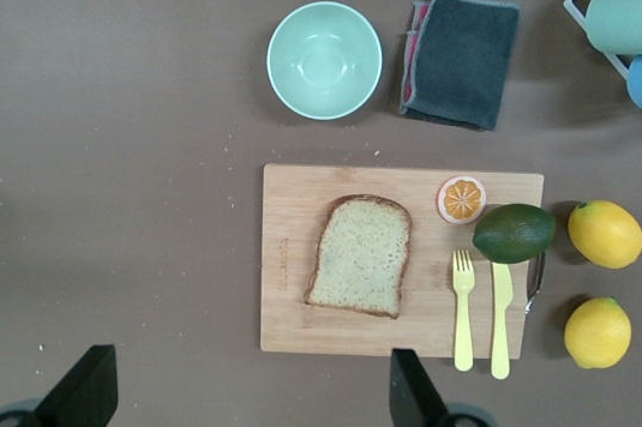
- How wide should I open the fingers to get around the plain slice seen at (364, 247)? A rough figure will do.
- About 11 centimetres
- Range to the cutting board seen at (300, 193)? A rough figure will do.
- About 55 centimetres
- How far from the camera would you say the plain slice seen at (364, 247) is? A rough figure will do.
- About 54 centimetres
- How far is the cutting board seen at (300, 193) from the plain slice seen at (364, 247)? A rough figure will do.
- About 10 centimetres
